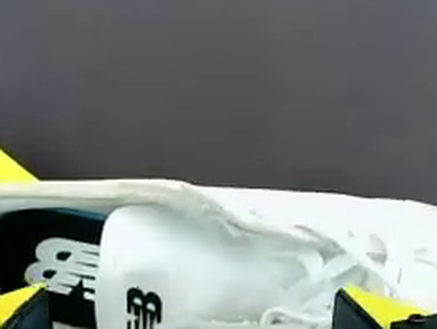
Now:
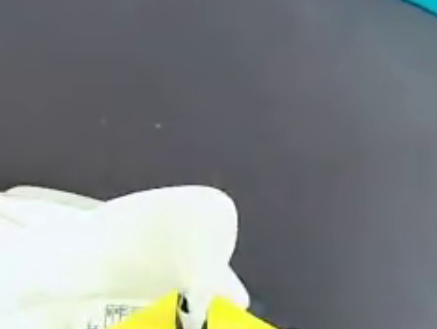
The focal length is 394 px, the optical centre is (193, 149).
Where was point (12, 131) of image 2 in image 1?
[295, 157]
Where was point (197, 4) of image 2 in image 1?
[400, 45]
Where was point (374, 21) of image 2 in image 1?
out of view
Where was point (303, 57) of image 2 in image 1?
out of view
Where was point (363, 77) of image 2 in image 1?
out of view
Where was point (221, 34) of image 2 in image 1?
[422, 68]
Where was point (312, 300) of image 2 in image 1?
out of view
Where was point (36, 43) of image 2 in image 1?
[296, 84]
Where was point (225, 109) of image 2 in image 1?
out of view
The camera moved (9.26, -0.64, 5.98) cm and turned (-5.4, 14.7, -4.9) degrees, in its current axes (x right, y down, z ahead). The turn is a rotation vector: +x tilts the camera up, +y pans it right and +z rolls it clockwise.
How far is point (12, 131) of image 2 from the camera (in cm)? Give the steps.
Match in image 1: (295, 157)
Lens distortion: too large to triangulate
Depth by eye ≈ 18.4 cm
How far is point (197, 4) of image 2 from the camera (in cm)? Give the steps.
Match in image 1: (400, 45)
Lens distortion: too large to triangulate
Depth by eye ≈ 23.0 cm
